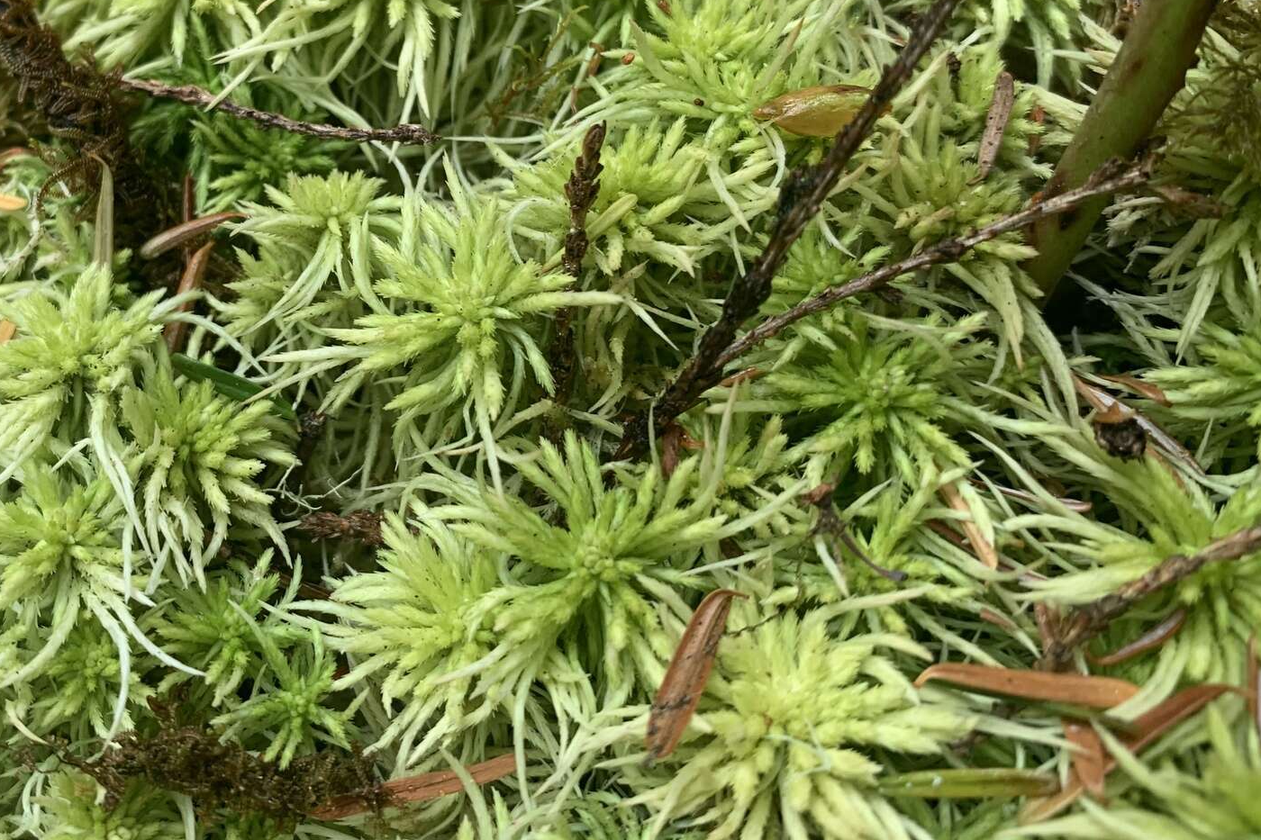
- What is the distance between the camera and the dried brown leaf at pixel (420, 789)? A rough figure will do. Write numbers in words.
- thirteen centimetres
